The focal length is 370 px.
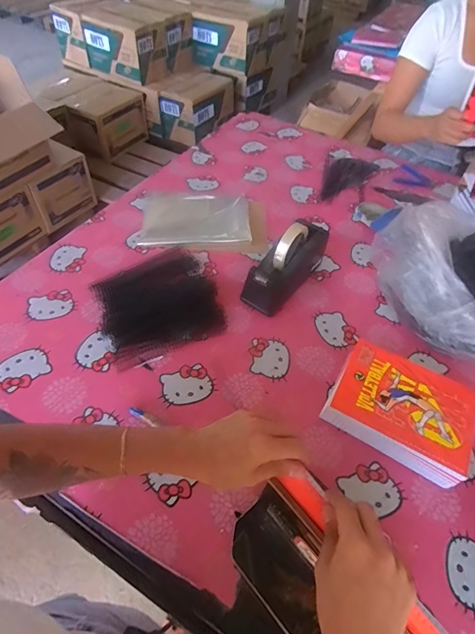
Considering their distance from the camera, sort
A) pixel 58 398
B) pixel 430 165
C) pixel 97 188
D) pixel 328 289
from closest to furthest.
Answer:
pixel 58 398 < pixel 328 289 < pixel 430 165 < pixel 97 188

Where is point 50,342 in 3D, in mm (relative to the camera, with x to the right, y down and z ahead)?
(-339, 46, 672)

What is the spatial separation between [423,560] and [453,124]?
0.897m

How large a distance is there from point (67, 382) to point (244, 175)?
29.54 inches

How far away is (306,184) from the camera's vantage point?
1053mm

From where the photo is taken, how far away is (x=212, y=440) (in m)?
0.394

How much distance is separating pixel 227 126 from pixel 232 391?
3.264 feet

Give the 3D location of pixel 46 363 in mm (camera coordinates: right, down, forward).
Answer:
(-331, 80, 641)

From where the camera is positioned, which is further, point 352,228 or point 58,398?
point 352,228

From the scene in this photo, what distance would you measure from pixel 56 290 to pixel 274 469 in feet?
1.897

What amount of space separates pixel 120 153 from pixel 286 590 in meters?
2.735

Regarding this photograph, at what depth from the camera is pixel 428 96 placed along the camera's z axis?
1.087m

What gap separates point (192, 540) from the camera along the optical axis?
49.1 cm

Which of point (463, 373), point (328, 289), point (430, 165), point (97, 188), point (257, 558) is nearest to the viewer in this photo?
point (257, 558)

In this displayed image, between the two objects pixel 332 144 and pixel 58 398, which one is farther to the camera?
pixel 332 144

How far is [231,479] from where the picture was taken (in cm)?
37.7

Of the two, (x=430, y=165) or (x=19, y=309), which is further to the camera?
(x=430, y=165)

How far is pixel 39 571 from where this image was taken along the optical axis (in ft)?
3.948

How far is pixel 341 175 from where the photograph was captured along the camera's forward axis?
108.3 cm

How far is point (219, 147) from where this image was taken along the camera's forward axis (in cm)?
115.0

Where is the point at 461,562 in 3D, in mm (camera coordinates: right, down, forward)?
(297, 326, 491)

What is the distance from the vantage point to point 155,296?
729 mm

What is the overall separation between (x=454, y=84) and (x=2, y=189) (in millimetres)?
1821
